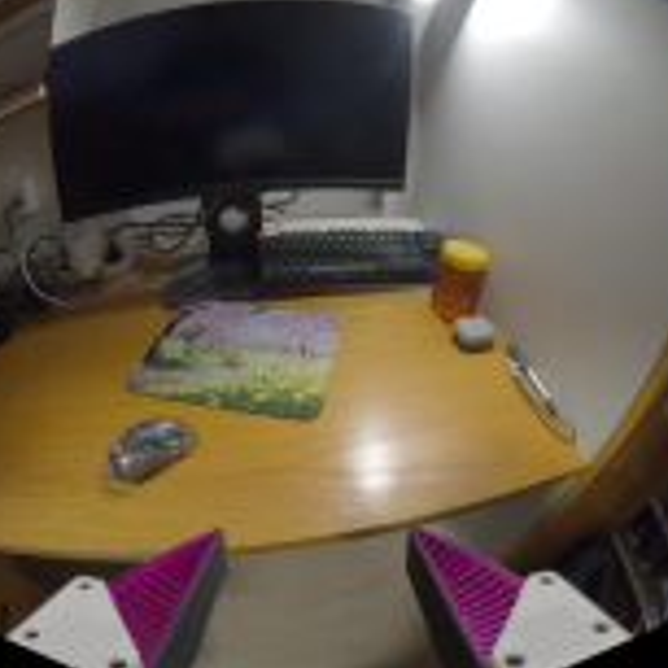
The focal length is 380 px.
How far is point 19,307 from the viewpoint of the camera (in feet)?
2.008

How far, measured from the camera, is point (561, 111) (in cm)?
36.4

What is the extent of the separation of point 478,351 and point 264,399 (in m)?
0.330

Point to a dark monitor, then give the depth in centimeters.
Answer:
(233, 93), 45.1 centimeters

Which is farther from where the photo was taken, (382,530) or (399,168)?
(399,168)

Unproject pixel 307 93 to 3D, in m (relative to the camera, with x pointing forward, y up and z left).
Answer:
(0.476, 0.356, 0.033)

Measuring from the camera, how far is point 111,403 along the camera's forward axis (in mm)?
428

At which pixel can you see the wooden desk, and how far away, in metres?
(355,438), 0.414 metres

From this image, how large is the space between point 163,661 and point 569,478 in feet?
1.657

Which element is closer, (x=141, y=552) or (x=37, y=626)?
(x=37, y=626)

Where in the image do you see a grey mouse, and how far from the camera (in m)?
(150,451), 0.346 m

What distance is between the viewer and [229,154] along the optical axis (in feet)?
1.662

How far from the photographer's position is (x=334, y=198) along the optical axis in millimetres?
863

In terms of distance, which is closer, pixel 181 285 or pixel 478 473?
pixel 478 473

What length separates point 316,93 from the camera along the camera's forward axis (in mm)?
478

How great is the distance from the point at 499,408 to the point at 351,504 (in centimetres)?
24.6

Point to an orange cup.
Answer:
(464, 277)

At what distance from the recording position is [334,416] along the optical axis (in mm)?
439

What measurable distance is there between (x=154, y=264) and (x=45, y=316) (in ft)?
0.849

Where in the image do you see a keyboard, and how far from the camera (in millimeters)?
[347,255], 660 millimeters

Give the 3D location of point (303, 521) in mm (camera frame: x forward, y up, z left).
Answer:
(328, -175, 28)

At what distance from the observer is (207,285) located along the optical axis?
645mm
